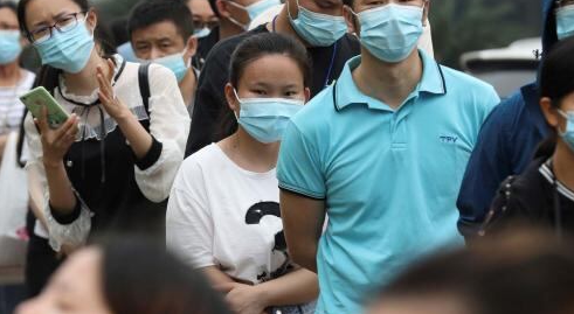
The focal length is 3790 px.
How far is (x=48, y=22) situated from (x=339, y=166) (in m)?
2.72

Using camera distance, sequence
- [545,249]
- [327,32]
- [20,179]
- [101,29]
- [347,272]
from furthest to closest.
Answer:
[101,29] > [20,179] > [327,32] > [347,272] > [545,249]

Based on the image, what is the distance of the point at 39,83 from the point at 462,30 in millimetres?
23786

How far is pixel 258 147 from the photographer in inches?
468

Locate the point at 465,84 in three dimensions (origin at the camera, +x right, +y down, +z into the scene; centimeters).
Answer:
(52, -21, 1116)

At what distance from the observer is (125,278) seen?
559 cm

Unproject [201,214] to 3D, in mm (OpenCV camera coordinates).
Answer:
(-263, 176, 11668)

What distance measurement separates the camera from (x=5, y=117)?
16898 mm

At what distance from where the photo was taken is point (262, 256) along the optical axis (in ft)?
38.0

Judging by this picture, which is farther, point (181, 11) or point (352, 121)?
point (181, 11)

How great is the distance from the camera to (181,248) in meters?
11.7

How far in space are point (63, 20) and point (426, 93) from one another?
255 centimetres

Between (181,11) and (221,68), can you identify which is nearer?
(221,68)

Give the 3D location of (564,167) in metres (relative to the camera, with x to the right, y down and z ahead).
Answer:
(0.69, 0.03, 9.46)

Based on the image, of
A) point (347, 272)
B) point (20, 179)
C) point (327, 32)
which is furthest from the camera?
point (20, 179)

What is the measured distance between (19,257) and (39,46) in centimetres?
254

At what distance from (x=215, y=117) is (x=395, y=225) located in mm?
2067

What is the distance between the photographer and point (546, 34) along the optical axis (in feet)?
36.3

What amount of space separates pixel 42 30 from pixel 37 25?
0.07 m

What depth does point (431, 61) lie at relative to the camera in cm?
1124

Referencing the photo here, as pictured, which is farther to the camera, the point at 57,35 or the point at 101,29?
the point at 101,29

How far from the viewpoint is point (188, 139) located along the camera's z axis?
42.1 feet

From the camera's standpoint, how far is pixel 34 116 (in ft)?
42.4
